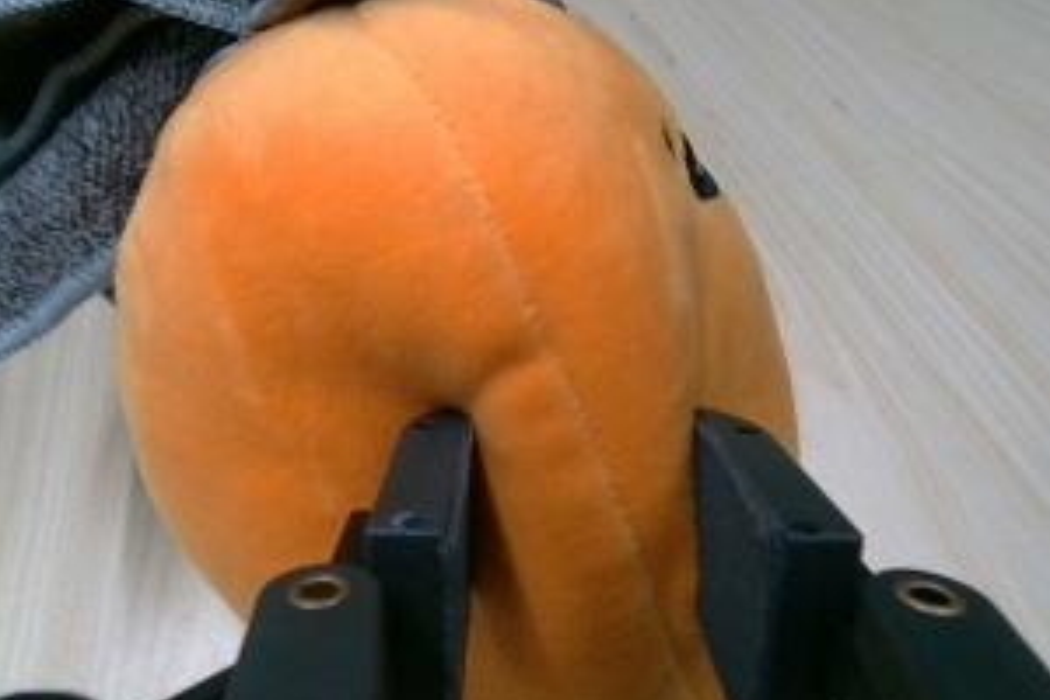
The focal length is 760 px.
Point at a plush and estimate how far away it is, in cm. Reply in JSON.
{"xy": [435, 232], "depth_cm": 8.4}
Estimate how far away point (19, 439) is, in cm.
21.8
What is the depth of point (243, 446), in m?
0.10
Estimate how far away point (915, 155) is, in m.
0.31
